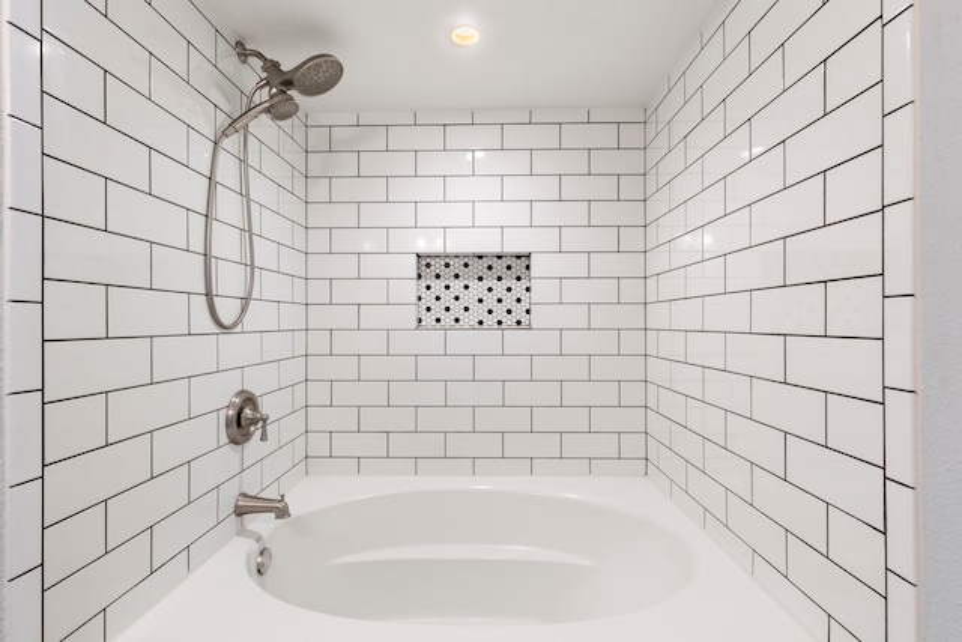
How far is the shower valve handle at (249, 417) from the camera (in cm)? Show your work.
Edges: (242, 389), (242, 445)
Real size ≈ 16.3 cm
Apparent size = 445 - 389 = 56 px
Focal length ≈ 500 px
Depth = focal length * real size / apparent size = 500 * 16.3 / 56 = 145.5 cm
